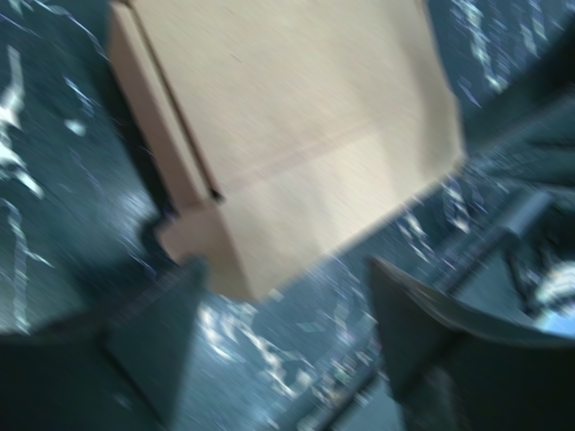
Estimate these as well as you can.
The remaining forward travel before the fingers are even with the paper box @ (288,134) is 0.050 m.
